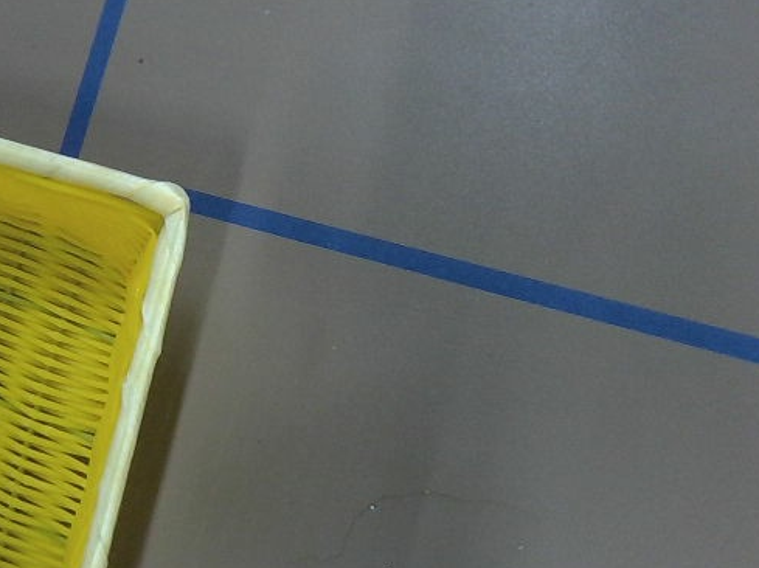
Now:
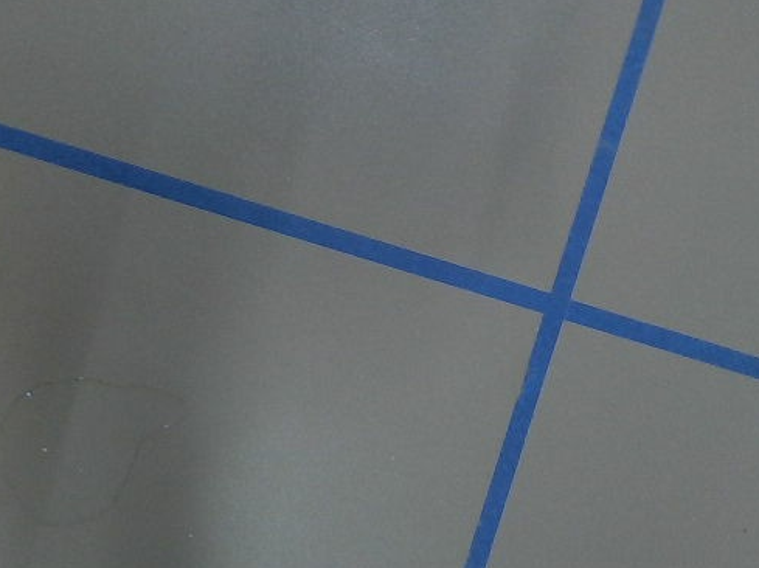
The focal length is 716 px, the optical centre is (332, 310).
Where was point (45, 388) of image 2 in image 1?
[388, 501]
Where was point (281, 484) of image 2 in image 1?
out of view
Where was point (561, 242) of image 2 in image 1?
out of view
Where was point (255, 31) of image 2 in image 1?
[606, 121]
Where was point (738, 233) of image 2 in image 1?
out of view
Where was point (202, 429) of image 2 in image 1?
[557, 551]
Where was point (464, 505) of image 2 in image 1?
out of view
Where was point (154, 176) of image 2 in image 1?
[501, 275]
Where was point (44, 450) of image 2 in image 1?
out of view
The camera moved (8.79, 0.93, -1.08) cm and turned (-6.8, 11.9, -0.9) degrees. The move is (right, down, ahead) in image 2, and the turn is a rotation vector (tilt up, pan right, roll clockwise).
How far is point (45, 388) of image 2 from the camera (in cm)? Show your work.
In image 1: (388, 501)
Lens distortion: small
Without the rotation = (388, 501) rotated by (6.8, -11.9, 0.9) degrees = (237, 413)
Disparity in x = 237 − 45 = 192 px
Pixels from centre = 237 − 332 = -95 px
Depth = (focal length × move right − pixels from centre × move ahead) ÷ disparity = (716 × 8.79 − (-95) × (-1.08)) ÷ 192 = (6293.64 − 102.6) ÷ 192 = 6191.04 ÷ 192 = 32.2 cm
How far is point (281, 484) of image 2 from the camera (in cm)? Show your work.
In image 1: out of view, so can't triangulate
Depth ≈ 33.5 cm
